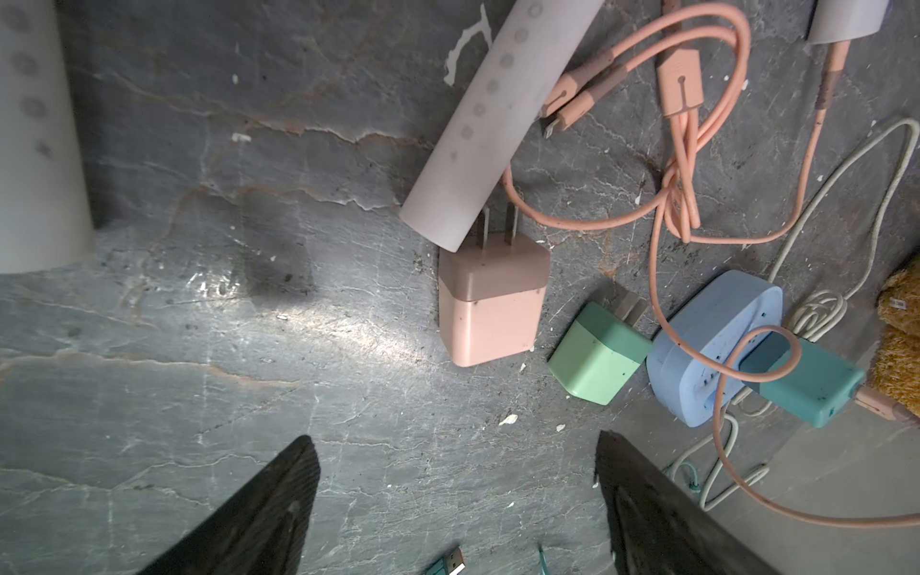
1. If the teal charger at (x=812, y=392) and the adapter at (x=493, y=276) swapped places, which way would the teal charger at (x=812, y=392) have to move across the image, left or right?
left
2. On the horizontal interval spanning the centers of the teal charger at (x=812, y=392) and the adapter at (x=493, y=276), which end, right or left, is the teal charger at (x=812, y=392) at?
right
3. If you swept your eyes up from the bottom edge of the picture, which of the adapter at (x=493, y=276) or the teal charger at (x=812, y=392) would you come to first?
the teal charger
